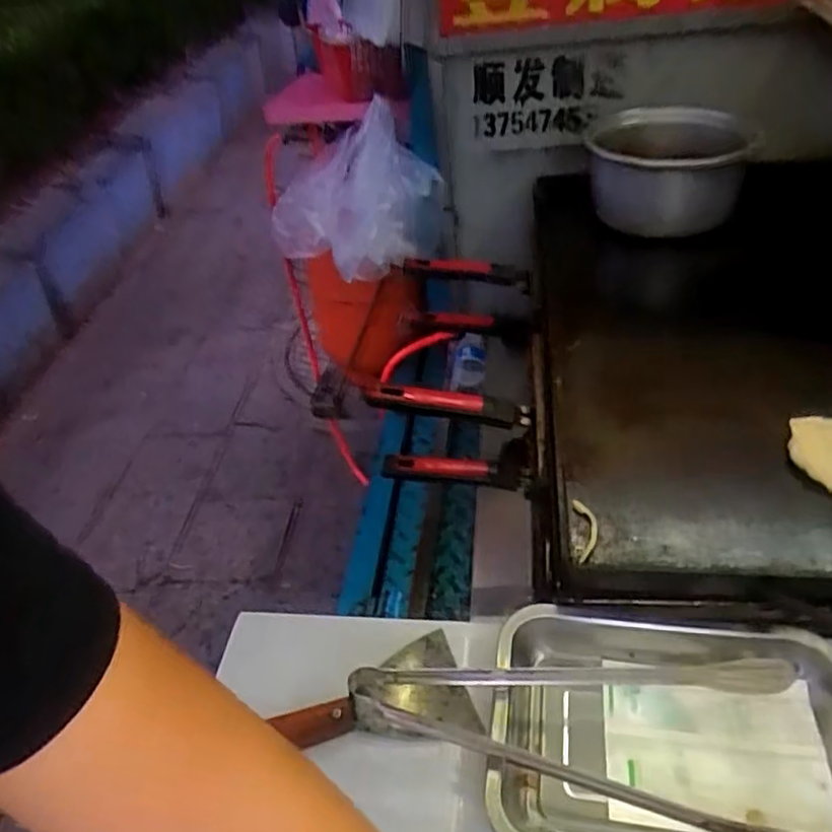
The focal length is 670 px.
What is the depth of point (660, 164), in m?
0.958
